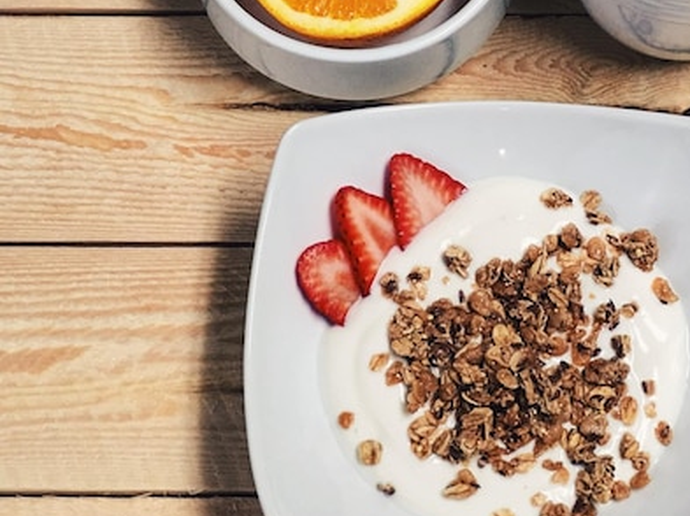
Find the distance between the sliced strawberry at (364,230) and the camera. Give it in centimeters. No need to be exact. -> The sliced strawberry at (364,230) appears at a camera distance of 63 centimetres.
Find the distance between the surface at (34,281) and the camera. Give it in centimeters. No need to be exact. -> The surface at (34,281) appears at a camera distance of 66 centimetres.
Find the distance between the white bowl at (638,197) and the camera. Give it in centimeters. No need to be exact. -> The white bowl at (638,197) appears at a camera distance of 65 centimetres.
